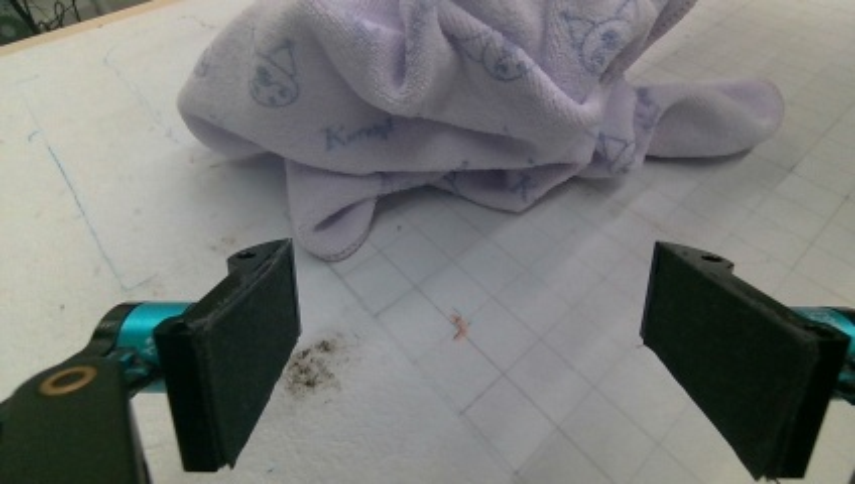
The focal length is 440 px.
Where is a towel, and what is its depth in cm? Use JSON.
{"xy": [454, 91], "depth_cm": 15.6}
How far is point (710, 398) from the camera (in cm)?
8.0
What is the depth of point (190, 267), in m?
0.182
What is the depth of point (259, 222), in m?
0.196
